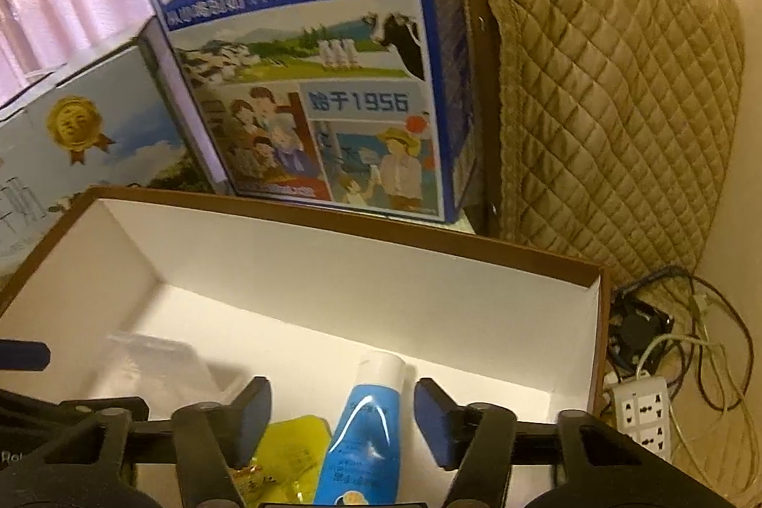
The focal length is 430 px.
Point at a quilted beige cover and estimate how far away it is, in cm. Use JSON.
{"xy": [618, 119], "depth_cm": 36.6}
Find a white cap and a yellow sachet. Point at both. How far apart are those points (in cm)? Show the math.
White cap: pixel (380, 369), depth ≈ 24.2 cm
Yellow sachet: pixel (287, 452), depth ≈ 22.7 cm
Difference in the image plane ≈ 7.0 cm
Depth difference = 24.2 − 22.7 = 1.5 cm
Straight-line distance = √(difference in the image plane² + depth difference²) = √(7.0² + 1.5²) = 7.2 cm
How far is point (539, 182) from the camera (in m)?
0.409
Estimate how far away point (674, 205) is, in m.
0.458
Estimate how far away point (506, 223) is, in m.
0.443
